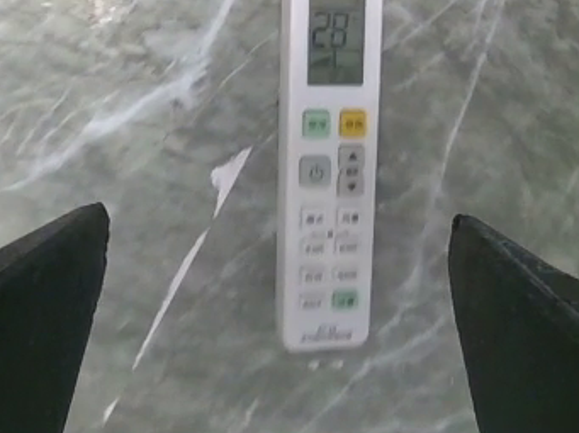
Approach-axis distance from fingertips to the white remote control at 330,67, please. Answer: Moving straight along its axis, the tool tip reaches the level of the white remote control at 330,67 after 9.7 centimetres.
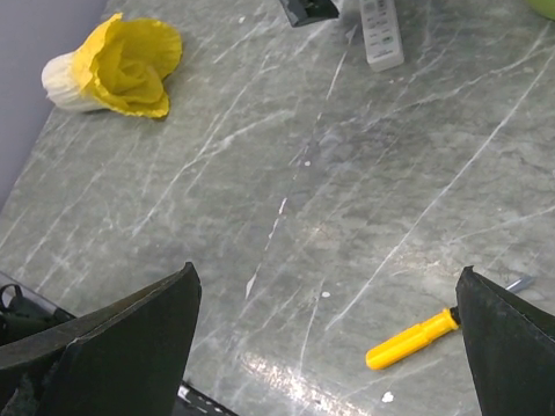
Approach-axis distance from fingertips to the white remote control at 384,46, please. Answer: Moving straight along its axis, the tool tip reaches the level of the white remote control at 384,46 after 35.5 centimetres.
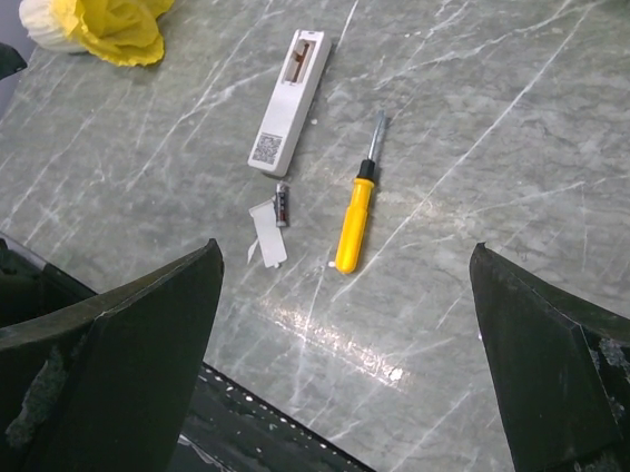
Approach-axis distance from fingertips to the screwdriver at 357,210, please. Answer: Moving straight along its axis, the tool tip reaches the level of the screwdriver at 357,210 after 15.3 centimetres.
